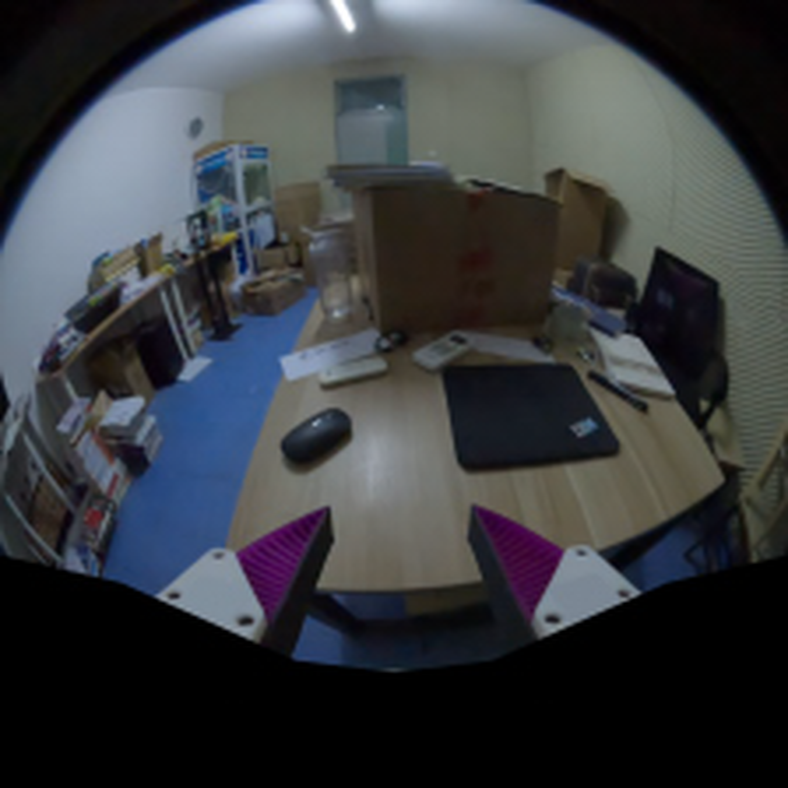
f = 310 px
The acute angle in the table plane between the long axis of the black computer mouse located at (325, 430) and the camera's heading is 43 deg.
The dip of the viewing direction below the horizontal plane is 39 deg.
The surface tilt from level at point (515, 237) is 89 deg.
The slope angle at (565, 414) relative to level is 0 deg.
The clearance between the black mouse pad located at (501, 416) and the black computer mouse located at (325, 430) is 13.6cm.
